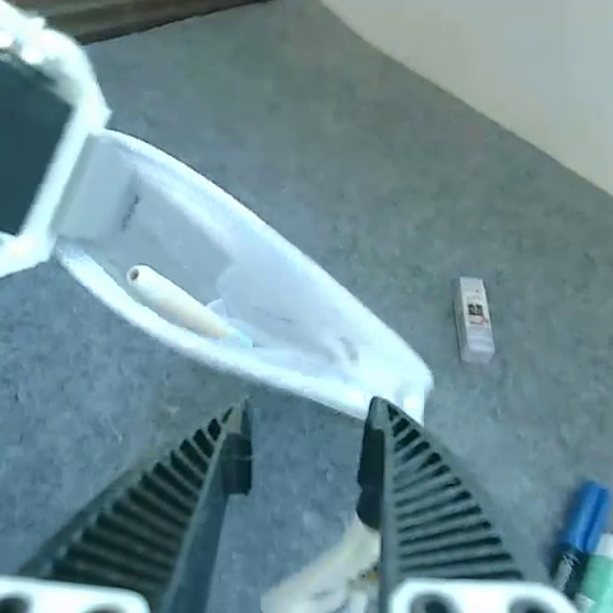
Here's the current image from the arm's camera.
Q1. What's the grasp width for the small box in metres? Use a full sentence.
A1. For the small box, the width is 0.020 m.

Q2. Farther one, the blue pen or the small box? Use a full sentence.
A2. For the blue pen versus the small box, the deeper object is the small box.

